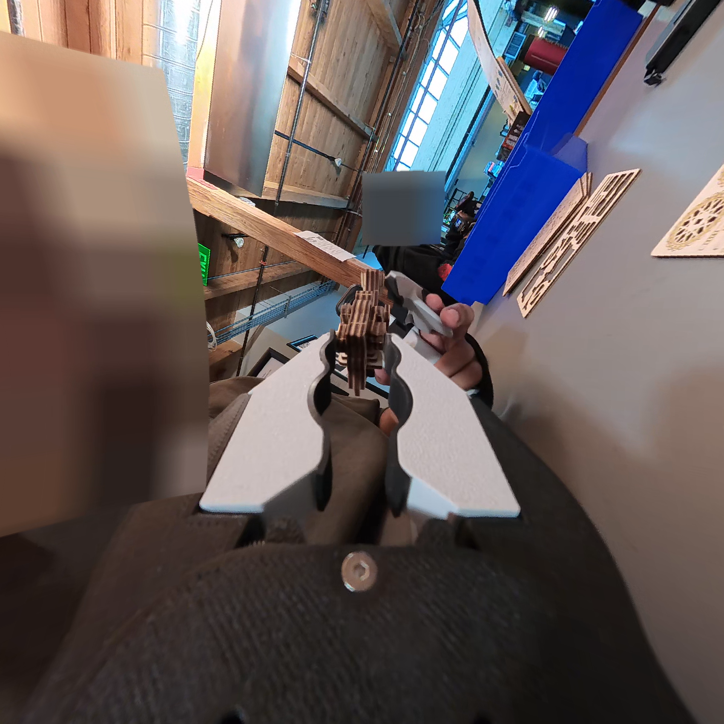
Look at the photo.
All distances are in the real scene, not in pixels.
Euclidean the spot at (705, 280)–the spot at (490, 513) = 185 millimeters
camera-to-spot at (490, 513) distance = 63 millimeters
less depth (the spot at (705, 280) vs the spot at (684, 205)) = the spot at (705, 280)
the spot at (639, 102) camera range = 388 millimeters
